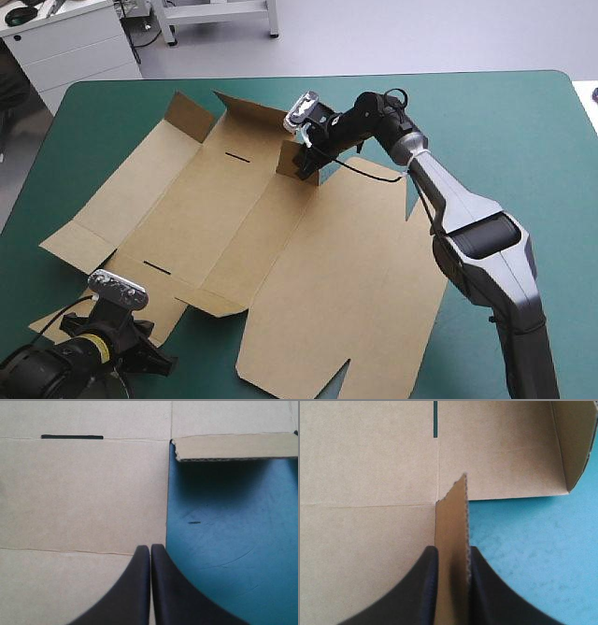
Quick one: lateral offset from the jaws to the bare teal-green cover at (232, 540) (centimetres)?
Right: 6.6 cm.
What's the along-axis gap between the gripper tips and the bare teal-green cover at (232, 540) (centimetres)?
About 5.6 cm.
